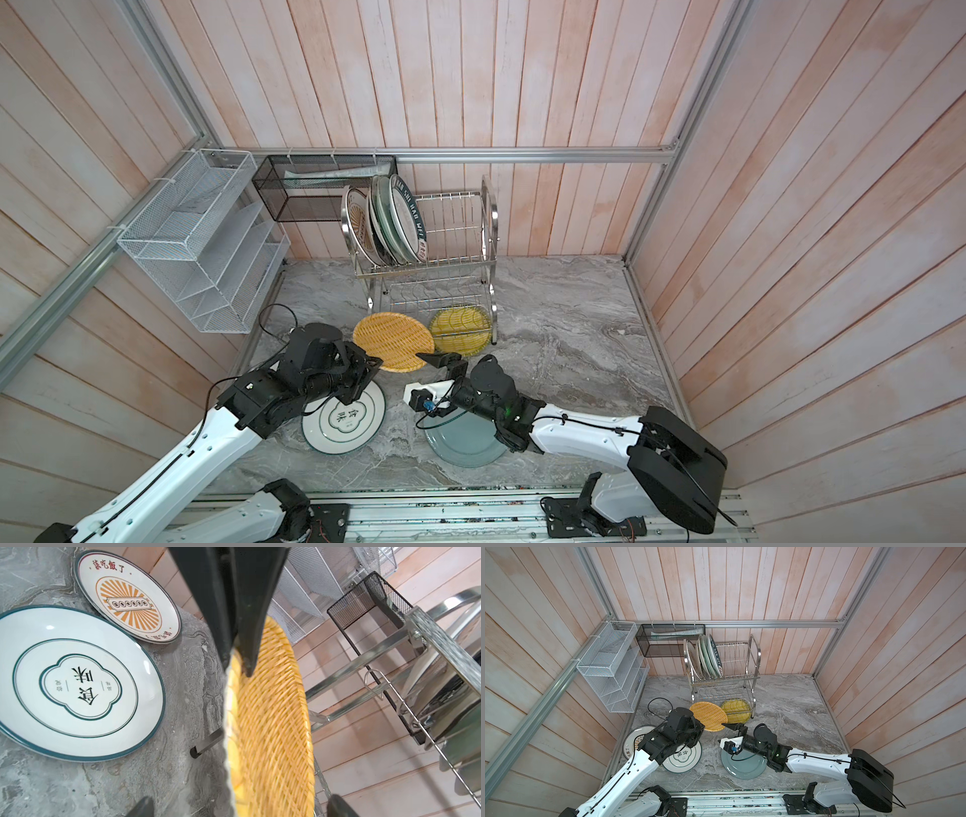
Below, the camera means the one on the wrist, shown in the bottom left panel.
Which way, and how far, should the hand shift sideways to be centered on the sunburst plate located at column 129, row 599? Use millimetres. left 204 millimetres
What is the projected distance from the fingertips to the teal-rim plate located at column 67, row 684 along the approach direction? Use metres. 0.179 metres
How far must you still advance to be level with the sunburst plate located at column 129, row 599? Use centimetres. 39.7 centimetres
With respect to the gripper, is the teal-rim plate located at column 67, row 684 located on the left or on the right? left
